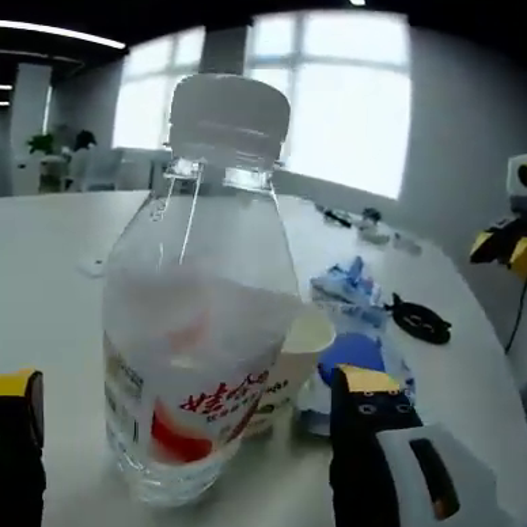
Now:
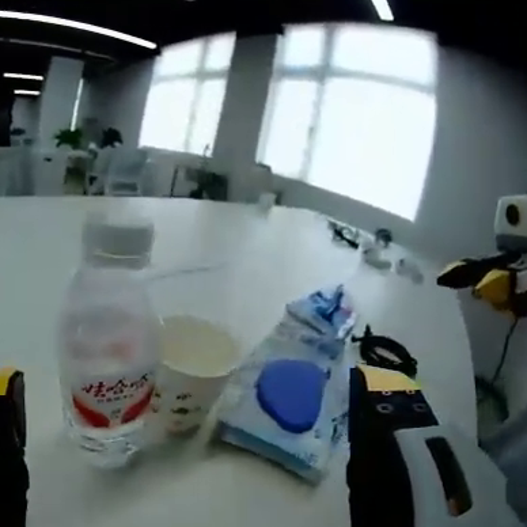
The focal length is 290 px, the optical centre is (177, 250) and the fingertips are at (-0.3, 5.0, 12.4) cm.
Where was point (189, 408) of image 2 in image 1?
[276, 402]
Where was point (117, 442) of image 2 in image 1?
[203, 473]
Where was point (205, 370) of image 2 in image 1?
[305, 345]
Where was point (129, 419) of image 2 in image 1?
[234, 436]
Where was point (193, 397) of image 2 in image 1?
[287, 386]
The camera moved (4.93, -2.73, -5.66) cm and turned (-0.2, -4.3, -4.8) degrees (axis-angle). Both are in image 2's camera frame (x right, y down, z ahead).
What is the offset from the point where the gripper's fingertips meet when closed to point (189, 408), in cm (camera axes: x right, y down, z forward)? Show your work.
Same point in image 1: (276, 402)
Lens distortion: too large to triangulate
Estimated depth ≈ 18.9 cm
Right of the camera ≈ 0.9 cm
Down from the camera ≈ 11.5 cm
From the fingertips = (right, down, depth) − fingertips = (0.9, 11.5, 18.9) − (-0.3, 5.0, 12.4) = (1.2, 6.5, 6.5) cm
Between the fingers? no
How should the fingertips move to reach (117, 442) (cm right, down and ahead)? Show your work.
Same point in image 1: (203, 473)
Lens distortion: too large to triangulate
Estimated depth ≈ 15.2 cm
Right of the camera ≈ -3.8 cm
Down from the camera ≈ 12.2 cm
From the fingertips = (right, down, depth) − fingertips = (-3.8, 12.2, 15.2) − (-0.3, 5.0, 12.4) = (-3.5, 7.2, 2.8) cm
Between the fingers? no
